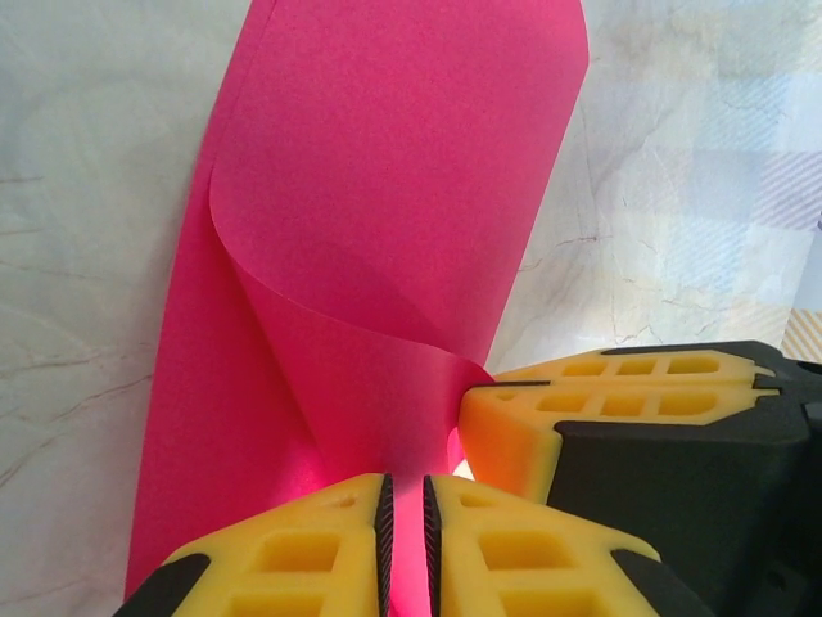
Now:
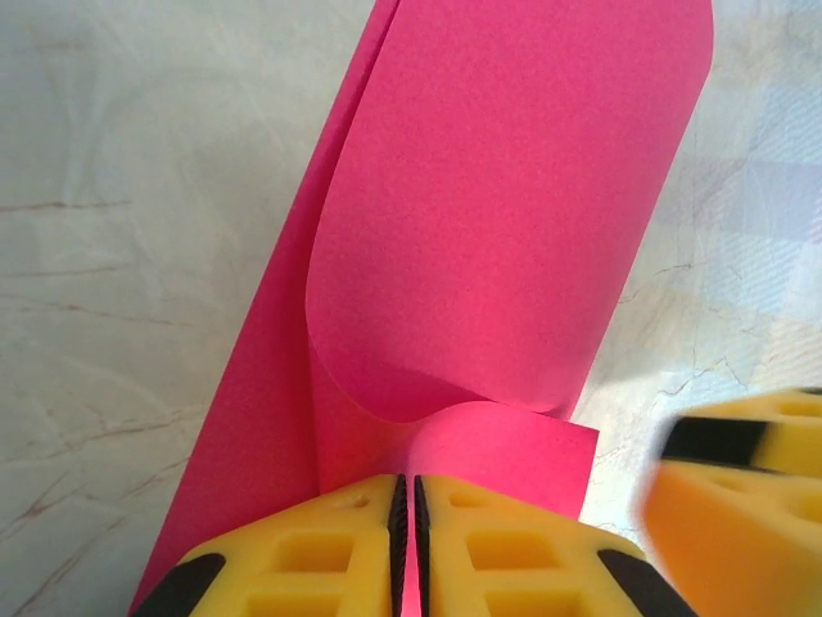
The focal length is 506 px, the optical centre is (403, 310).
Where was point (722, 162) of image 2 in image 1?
[617, 144]
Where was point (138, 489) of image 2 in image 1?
[65, 414]
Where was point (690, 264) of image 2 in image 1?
[595, 236]
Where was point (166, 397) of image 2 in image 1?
[85, 338]
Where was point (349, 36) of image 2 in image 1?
[225, 43]
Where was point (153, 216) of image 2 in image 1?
[63, 190]
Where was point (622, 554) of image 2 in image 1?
on the gripper
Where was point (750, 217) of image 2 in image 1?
[657, 195]
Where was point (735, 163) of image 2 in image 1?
[632, 145]
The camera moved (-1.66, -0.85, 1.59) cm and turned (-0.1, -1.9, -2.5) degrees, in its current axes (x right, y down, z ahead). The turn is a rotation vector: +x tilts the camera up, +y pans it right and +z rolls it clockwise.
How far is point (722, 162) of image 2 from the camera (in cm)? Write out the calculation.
In image 1: (617, 144)
Lens distortion: small
Without the rotation = (617, 144) rotated by (0.1, 1.9, 2.5) degrees = (644, 151)
Disparity in x = 644 − 722 = -78 px
Pixels from centre = 644 − 403 = 241 px
Depth = (focal length × move right − pixels from centre × move ahead) / disparity = (506 × (-1.66) − 241 × 1.59) / (-78) = (-839.96 − 383.19) / (-78) = -1223.15 / (-78) = 15.7 cm
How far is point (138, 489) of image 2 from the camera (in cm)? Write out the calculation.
In image 1: (65, 414)
Lens distortion: small
Without the rotation = (65, 414) rotated by (0.1, 1.9, 2.5) degrees = (85, 397)
Disparity in y = 397 − 489 = -92 px
Pixels from centre = 397 − 310 = 87 px
Depth = (focal length × move down − pixels from centre × move ahead) / disparity = (506 × (-0.85) − 87 × 1.59) / (-92) = (-430.1 − 138.33) / (-92) = -568.43 / (-92) = 6.2 cm
